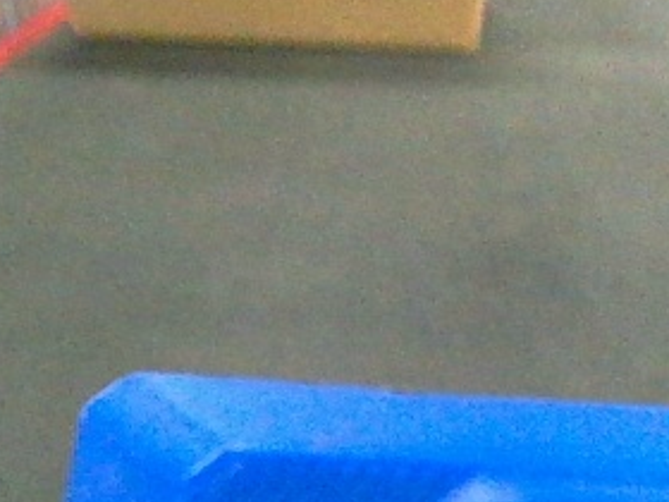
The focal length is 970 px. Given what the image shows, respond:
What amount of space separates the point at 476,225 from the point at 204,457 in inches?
24.91

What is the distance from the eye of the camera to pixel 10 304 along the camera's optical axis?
60.5cm

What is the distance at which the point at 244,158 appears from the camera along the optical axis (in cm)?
82.0

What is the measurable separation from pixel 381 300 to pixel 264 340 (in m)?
0.085

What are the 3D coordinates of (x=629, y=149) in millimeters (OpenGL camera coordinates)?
(249, 84, -837)

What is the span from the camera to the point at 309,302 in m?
0.603

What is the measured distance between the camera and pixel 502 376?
0.527 m

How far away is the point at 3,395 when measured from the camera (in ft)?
1.694

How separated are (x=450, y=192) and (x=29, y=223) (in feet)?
1.030

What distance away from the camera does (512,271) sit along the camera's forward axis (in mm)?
637

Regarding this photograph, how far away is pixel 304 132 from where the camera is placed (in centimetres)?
87.2

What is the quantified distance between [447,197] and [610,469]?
2.200 ft

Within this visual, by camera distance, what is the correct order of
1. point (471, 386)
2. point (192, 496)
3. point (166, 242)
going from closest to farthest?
point (192, 496) < point (471, 386) < point (166, 242)

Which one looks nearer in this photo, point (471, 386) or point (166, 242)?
point (471, 386)

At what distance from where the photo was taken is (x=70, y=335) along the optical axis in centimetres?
57.1

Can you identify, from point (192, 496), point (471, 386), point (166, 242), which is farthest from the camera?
point (166, 242)

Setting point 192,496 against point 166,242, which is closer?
point 192,496

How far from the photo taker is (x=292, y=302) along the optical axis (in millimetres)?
603

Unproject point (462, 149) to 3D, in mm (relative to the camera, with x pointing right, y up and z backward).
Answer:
(107, 83, -833)

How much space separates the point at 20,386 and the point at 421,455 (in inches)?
19.02

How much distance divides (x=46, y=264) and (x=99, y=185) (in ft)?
0.442

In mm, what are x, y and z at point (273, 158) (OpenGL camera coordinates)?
(-50, 74, -819)
